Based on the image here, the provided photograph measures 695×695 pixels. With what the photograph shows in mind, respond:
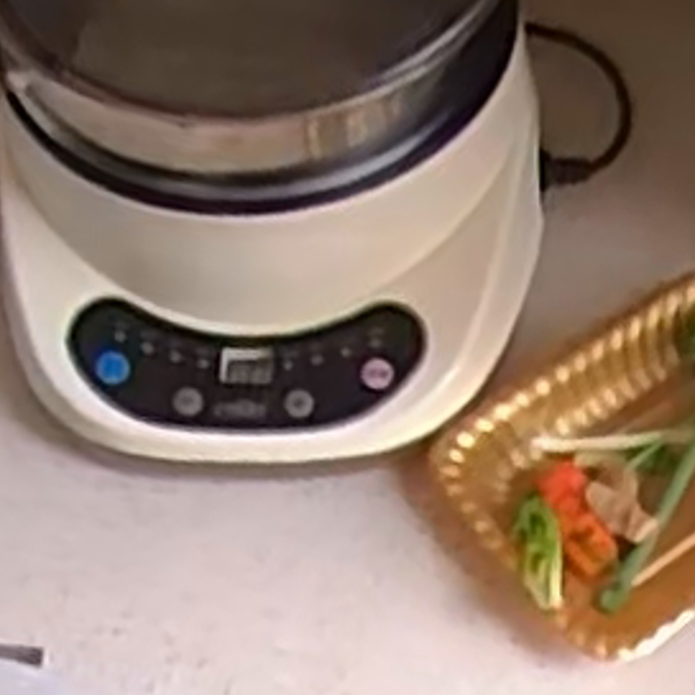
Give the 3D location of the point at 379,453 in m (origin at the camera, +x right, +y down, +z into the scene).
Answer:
(0.015, 0.049, 0.754)

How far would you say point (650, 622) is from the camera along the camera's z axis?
706 millimetres

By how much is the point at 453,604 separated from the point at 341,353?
126 millimetres

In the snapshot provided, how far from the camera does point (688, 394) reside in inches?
30.93

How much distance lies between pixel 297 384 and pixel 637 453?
0.162 metres

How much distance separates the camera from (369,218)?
2.449ft

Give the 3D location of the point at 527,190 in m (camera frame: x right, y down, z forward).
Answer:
(0.088, -0.076, 0.806)

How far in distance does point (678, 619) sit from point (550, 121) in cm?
31.1

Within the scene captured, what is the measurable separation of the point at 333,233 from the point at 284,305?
0.042 metres

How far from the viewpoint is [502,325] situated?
807mm

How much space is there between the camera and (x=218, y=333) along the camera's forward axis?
770mm

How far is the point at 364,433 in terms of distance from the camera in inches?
29.27

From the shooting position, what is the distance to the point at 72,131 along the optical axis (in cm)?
73.2

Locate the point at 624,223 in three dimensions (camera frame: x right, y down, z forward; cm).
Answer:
(14.8, -6.6, 87.7)

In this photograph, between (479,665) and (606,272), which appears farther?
(606,272)

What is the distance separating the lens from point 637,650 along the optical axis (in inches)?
27.43

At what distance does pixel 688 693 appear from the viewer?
704mm

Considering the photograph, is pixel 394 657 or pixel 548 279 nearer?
pixel 394 657

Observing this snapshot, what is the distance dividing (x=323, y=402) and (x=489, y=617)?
123 millimetres

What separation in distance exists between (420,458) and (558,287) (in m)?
0.147
